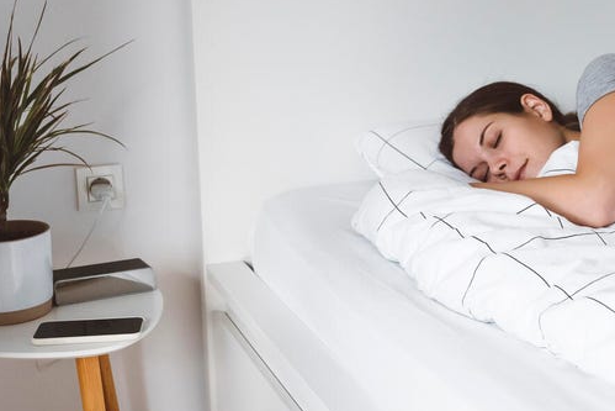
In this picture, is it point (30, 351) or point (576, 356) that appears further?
point (30, 351)

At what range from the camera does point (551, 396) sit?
1119 millimetres

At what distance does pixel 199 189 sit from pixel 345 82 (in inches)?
14.5

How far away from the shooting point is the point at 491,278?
4.42 ft

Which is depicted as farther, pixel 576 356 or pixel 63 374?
pixel 63 374

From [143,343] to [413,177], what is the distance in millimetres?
730

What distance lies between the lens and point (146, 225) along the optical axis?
2.13 m

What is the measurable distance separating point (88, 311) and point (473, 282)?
73 centimetres

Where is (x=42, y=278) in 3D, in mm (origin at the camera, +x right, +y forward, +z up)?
(-438, 1783, -119)

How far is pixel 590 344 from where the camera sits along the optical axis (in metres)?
1.15

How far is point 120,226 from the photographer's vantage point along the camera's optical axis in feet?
6.93

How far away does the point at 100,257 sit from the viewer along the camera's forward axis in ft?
6.92

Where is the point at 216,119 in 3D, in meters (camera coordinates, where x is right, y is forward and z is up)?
(-0.18, 2.05, 0.17)

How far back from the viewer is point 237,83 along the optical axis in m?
2.05

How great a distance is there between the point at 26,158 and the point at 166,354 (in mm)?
569

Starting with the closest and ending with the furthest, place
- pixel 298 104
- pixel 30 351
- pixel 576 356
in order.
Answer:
pixel 576 356 → pixel 30 351 → pixel 298 104

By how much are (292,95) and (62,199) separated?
0.49 meters

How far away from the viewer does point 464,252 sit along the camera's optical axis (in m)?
1.43

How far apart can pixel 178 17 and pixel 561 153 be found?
0.81 m

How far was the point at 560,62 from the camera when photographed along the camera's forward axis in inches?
88.1

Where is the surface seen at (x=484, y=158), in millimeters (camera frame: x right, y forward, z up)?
(317, 1831, 83)

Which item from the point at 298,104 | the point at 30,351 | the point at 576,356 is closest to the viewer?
the point at 576,356

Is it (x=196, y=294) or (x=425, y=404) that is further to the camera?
(x=196, y=294)
